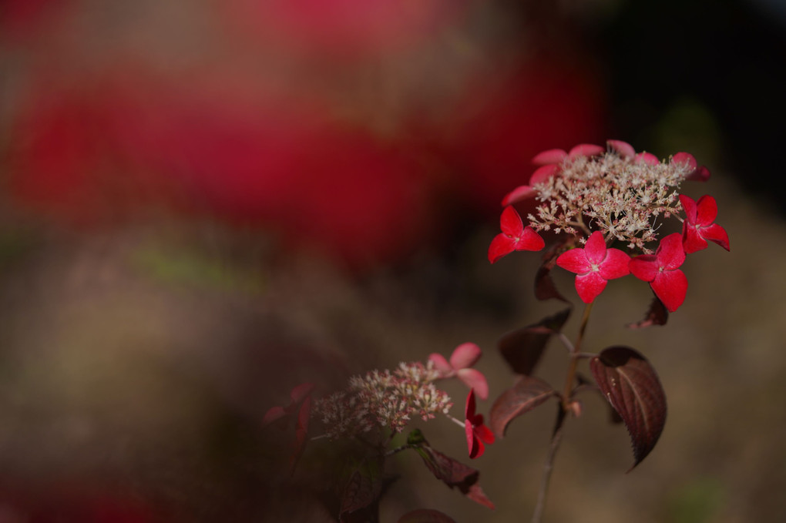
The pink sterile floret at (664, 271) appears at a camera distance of 23 cm.
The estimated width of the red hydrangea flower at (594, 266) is 2 cm.
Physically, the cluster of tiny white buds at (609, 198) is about 5 cm in length.
